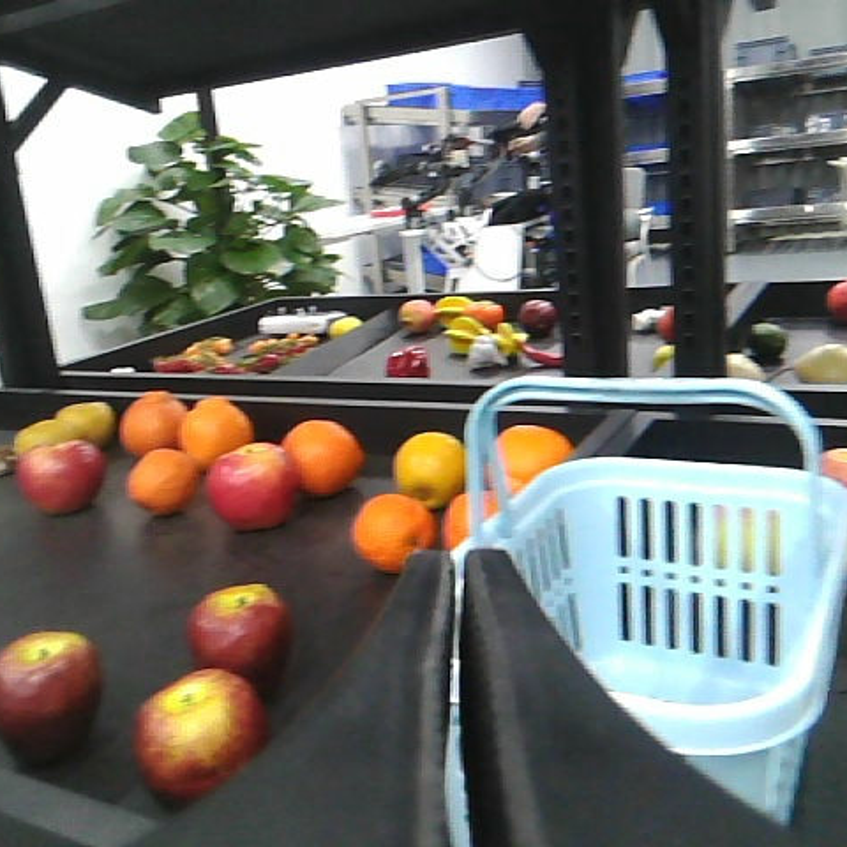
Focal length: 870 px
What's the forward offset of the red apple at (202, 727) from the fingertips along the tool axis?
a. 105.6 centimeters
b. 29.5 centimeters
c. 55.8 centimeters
b.
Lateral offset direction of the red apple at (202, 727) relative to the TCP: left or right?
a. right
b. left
b.
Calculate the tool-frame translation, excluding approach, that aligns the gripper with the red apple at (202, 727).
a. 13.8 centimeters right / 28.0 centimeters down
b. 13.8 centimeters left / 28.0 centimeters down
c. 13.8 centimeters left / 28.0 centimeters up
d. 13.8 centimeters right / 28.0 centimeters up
b.
